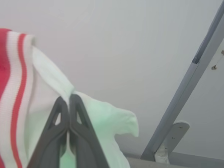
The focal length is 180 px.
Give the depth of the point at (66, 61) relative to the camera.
~333 mm

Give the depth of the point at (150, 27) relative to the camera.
~306 mm

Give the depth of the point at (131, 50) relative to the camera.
~332 mm

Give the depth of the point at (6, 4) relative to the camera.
~247 mm

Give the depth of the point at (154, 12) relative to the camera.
~290 mm

